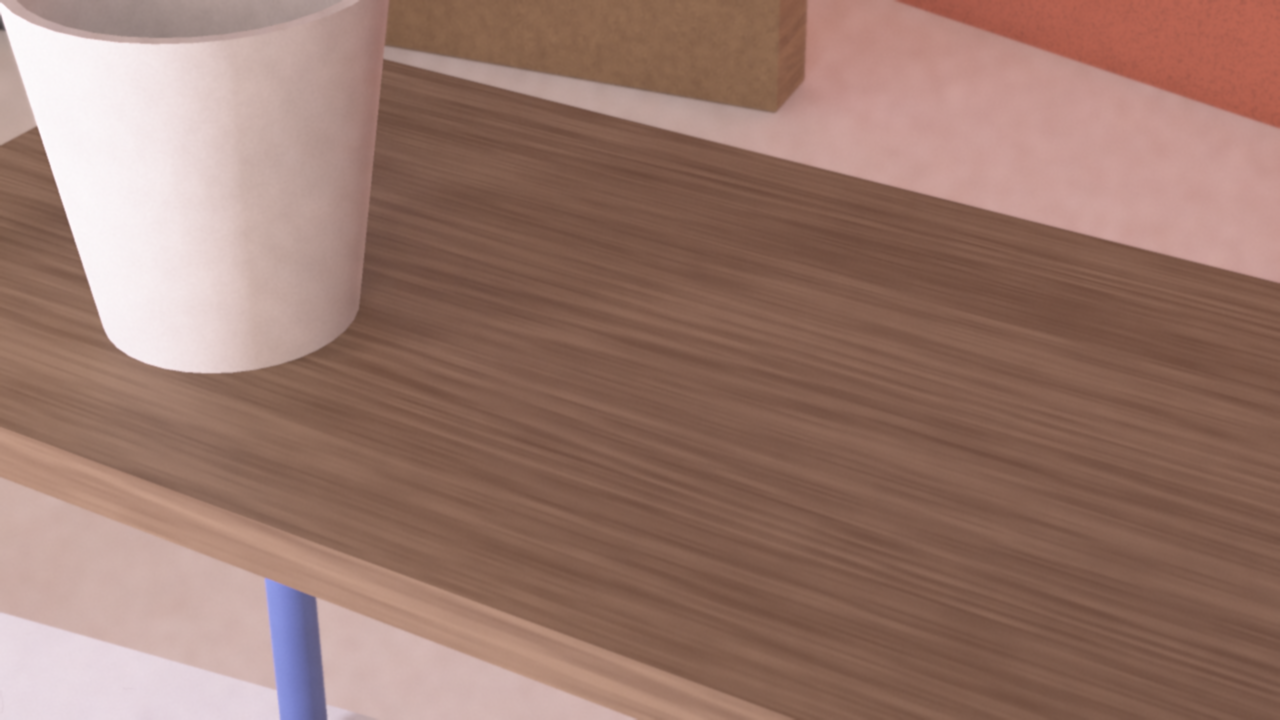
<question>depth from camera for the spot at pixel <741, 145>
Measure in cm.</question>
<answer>Approximately 270 cm.</answer>
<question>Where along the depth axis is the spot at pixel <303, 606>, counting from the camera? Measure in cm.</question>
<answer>Roughly 76 cm.</answer>
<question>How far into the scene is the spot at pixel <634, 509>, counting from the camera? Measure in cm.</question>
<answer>The spot at pixel <634, 509> sits about 45 cm away.</answer>
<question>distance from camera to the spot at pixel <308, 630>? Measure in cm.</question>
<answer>76 cm, roughly.</answer>
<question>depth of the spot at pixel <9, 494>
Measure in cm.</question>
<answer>The spot at pixel <9, 494> sits about 209 cm away.</answer>
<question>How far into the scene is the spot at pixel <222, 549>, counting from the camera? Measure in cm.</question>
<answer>Its depth is about 46 cm.</answer>
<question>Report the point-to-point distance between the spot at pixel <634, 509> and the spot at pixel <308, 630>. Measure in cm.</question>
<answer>The distance is about 34 cm.</answer>
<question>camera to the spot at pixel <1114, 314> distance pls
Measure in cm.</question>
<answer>Roughly 51 cm from the viewpoint.</answer>
